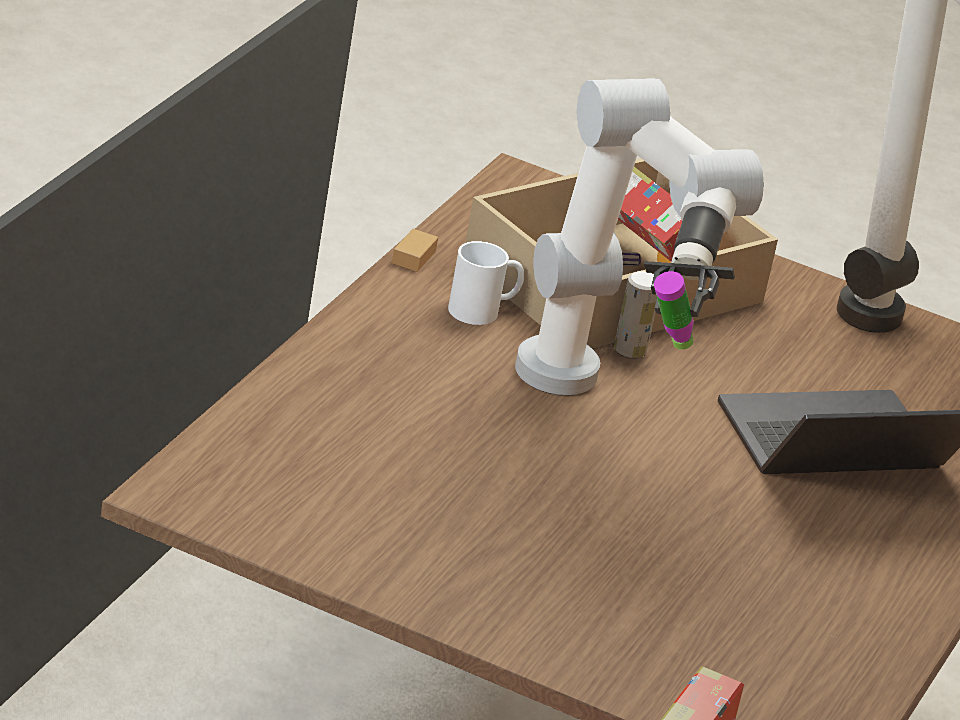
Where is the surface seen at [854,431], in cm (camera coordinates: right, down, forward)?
(55.4, 10.6, 494.9)

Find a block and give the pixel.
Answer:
(414, 250)

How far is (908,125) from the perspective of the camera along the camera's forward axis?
17.375ft

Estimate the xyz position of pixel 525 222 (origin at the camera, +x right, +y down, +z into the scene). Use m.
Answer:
(0.074, -0.225, 5.471)

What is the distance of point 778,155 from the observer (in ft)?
24.791

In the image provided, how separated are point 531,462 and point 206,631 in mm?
982

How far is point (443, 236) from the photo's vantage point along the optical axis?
5.497m

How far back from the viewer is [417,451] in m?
4.944

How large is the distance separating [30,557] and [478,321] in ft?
2.674

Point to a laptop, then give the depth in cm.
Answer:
[840, 432], 494.3 cm

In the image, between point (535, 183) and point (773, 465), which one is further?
point (535, 183)

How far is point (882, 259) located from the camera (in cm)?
539.9

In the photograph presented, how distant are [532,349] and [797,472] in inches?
17.93

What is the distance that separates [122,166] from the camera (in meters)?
5.143

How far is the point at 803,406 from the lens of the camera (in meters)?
5.202

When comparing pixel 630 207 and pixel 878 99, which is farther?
pixel 878 99

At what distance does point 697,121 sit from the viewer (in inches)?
300.58

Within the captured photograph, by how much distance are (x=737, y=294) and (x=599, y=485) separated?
2.017 feet
